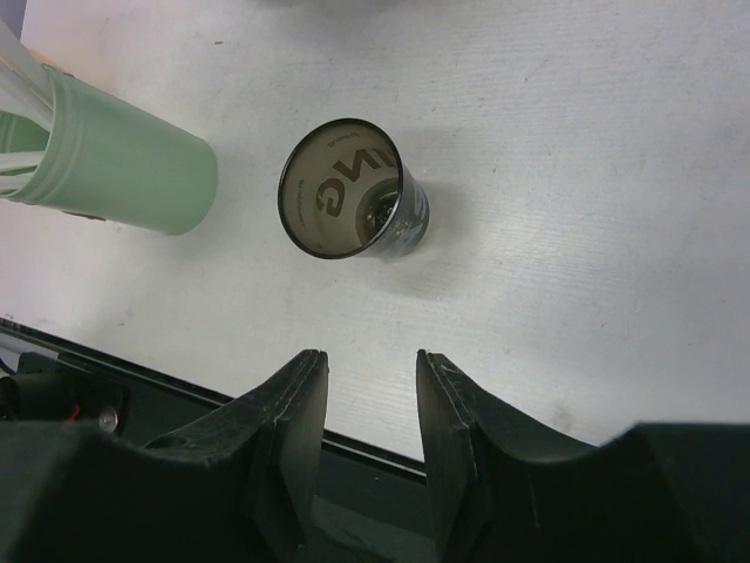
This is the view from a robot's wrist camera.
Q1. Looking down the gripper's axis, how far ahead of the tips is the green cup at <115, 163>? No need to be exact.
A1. Around 223 millimetres

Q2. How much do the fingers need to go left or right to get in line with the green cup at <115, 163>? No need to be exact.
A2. 201 millimetres to the left

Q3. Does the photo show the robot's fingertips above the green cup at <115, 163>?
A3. No

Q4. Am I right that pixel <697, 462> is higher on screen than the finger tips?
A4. No

